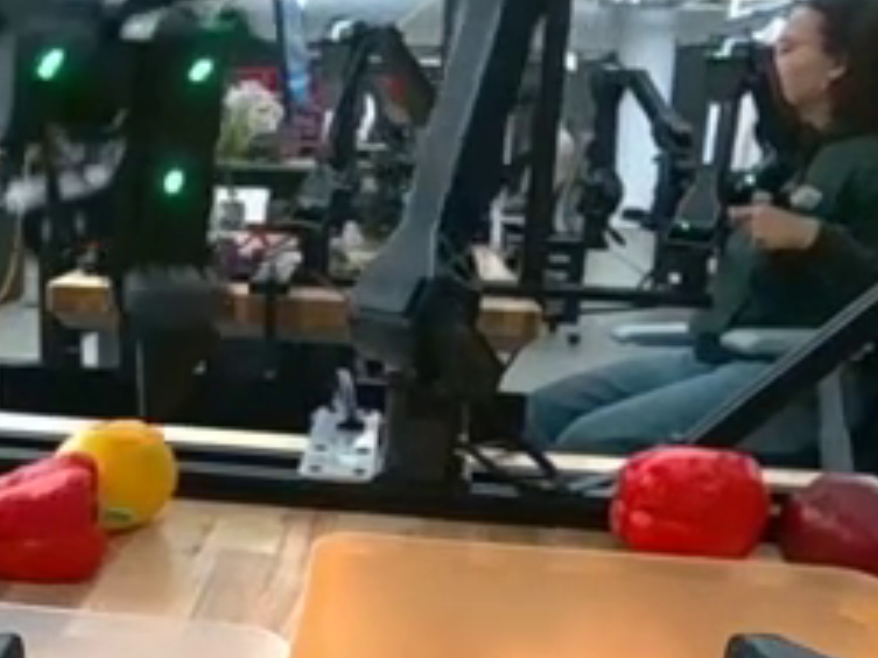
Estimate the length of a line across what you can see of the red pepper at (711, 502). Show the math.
Real size: about 8.8 cm
Opposite edges: (614, 497), (768, 506)
Apparent size = sqrt((768 - 614)^2 + (506 - 497)^2) = 154 px
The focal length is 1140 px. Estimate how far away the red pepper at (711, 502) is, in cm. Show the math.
Distance from the camera = focal length * real size / apparent size = 1140 * 8.8 / 154 = 65.1 cm
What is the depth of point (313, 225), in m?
1.833
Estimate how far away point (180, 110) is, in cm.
58.8
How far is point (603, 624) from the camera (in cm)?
55.8
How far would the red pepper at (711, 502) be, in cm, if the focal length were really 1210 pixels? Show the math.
Distance from the camera = focal length * real size / apparent size = 1210 * 8.8 / 154 = 69.1 cm
